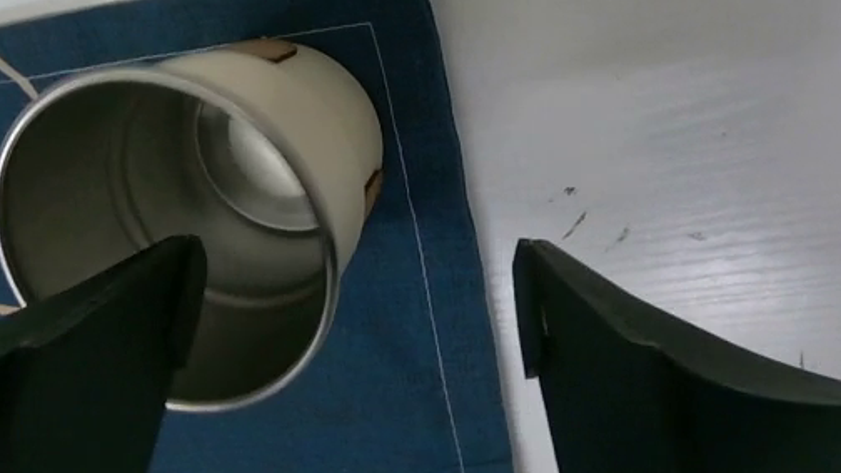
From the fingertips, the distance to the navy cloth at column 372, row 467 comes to 132 mm.
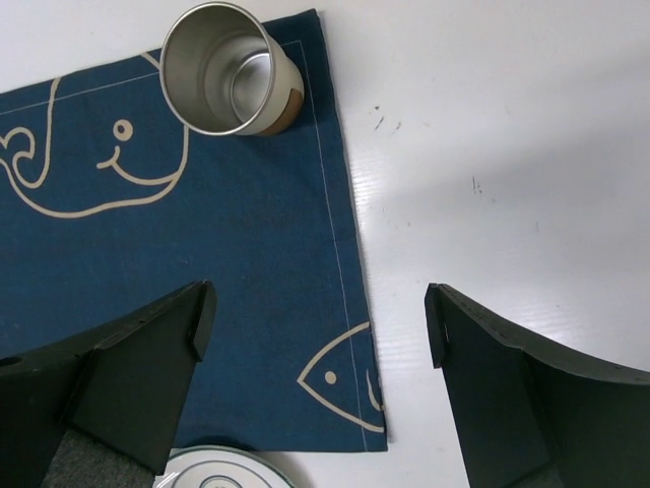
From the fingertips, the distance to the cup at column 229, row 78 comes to 230 mm.
